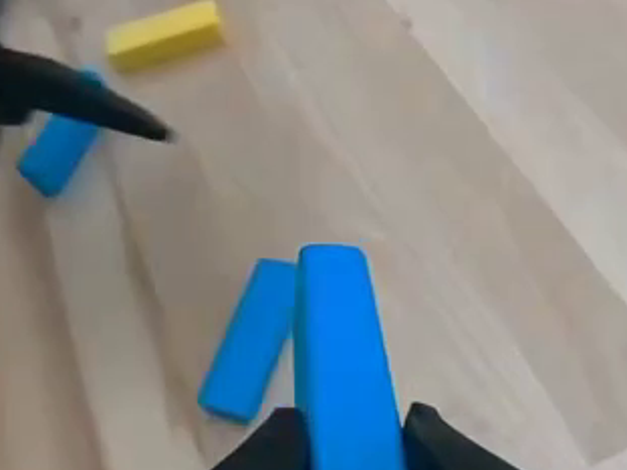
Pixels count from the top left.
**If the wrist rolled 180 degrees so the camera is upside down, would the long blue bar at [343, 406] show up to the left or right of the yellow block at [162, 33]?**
left

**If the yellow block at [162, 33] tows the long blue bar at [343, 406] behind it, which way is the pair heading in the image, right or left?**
left

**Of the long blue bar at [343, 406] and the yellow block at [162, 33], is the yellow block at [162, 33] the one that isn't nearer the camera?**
yes

